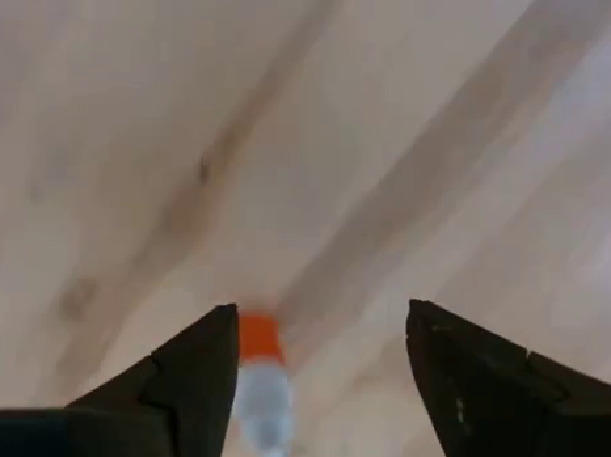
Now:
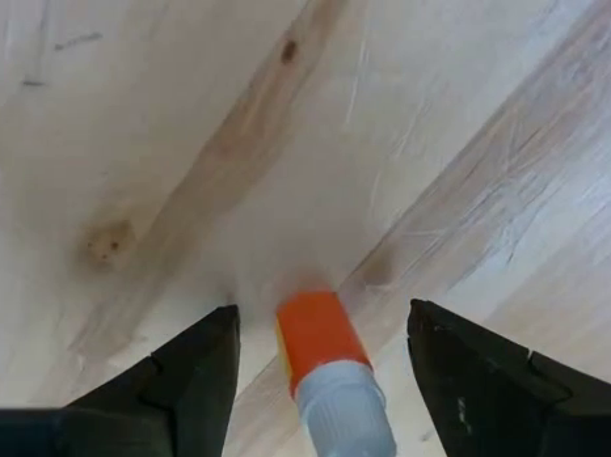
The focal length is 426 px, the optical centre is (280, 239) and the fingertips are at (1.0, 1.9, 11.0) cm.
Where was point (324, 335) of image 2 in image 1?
[259, 350]
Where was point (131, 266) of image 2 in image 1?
[99, 313]
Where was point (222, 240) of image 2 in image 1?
[172, 283]
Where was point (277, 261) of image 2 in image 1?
[219, 292]
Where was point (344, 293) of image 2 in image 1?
[278, 314]
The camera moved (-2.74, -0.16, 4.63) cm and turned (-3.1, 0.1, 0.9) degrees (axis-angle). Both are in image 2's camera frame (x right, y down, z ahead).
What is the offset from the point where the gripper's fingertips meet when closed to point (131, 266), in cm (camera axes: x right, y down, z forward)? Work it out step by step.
In image 1: (99, 313)
Lens distortion: small
With the camera's turn undone = (99, 313) rotated by (3.1, -0.1, -0.9) degrees = (101, 292)
Shift in x = 101 - 131 = -30 px
Pixels from centre = 101 - 280 = -179 px
Depth = (focal length * move right - pixels from centre * move ahead) / shift = (426 * (-2.74) - (-179) * 4.63) / (-30) = (-1167.24 - (-828.77)) / (-30) = -338.47 / (-30) = 11.3 cm
Right of the camera = (x - centre x) * depth / focal length = (131 - 280) * 11.3 / 426 = -4.0 cm
Down from the camera = (y - centre y) * depth / focal length = (266 - 239) * 11.3 / 426 = 0.7 cm
From the fingertips = (right, down, depth) - fingertips = (-4.0, 0.7, 11.3) - (1.0, 1.9, 11.0) = (-5.0, -1.2, 0.3) cm
If I closed now, would that point be between the fingertips? no
